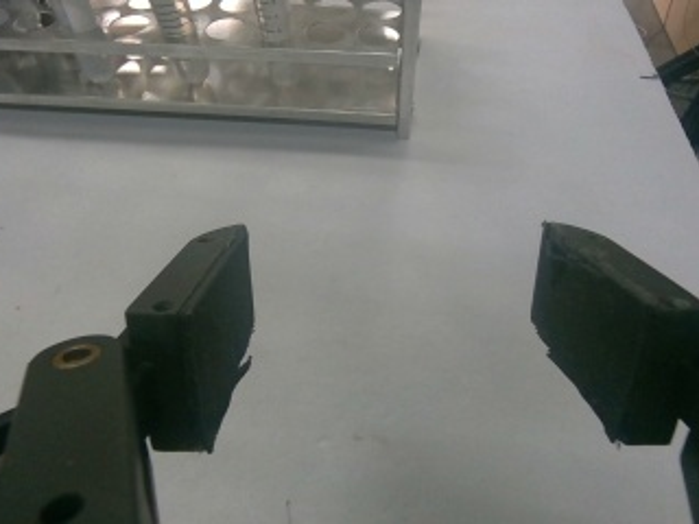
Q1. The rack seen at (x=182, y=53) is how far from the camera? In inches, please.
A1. 8.4 inches.

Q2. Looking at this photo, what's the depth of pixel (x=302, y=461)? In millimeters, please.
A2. 141 millimeters.

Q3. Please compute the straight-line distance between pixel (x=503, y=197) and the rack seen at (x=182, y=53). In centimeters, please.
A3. 15.6 centimeters.

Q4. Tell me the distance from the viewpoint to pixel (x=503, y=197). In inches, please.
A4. 8.0 inches.

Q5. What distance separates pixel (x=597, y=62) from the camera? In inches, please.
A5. 10.6 inches.

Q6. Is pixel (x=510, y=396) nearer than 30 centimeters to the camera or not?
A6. Yes.

